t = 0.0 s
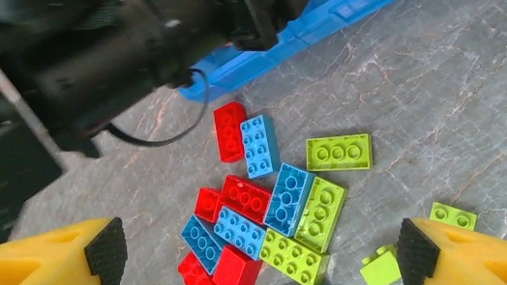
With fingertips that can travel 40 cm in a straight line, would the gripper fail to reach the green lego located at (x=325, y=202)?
no
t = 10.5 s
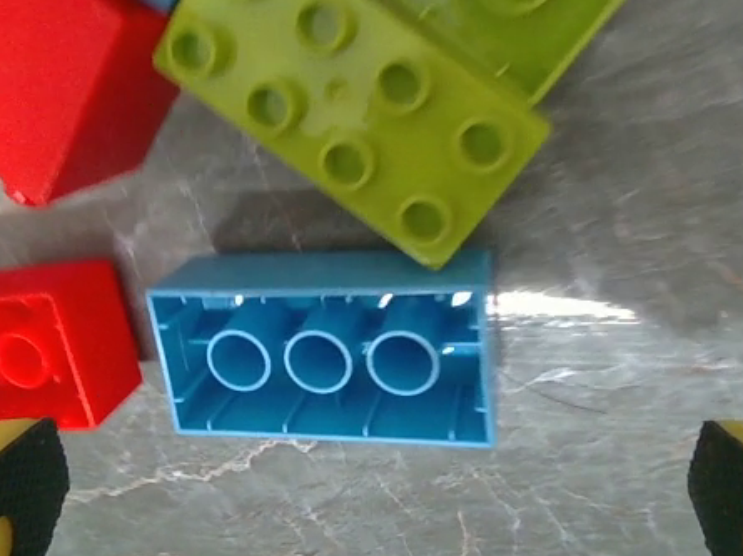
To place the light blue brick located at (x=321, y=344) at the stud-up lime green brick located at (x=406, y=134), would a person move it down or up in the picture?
up
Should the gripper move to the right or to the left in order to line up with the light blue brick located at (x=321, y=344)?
left
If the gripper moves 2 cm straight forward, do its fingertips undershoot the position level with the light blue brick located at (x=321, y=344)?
yes
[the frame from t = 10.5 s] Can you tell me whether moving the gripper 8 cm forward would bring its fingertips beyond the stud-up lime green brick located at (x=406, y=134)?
yes
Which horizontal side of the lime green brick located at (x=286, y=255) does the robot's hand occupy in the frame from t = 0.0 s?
left
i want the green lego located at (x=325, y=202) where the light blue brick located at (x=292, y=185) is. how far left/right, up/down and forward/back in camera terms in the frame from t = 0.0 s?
3.0 cm to the left, 1.1 cm up, 1.8 cm forward
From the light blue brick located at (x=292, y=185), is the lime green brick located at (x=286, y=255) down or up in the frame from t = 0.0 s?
down
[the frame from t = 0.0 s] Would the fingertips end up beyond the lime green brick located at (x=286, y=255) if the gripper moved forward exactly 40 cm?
yes
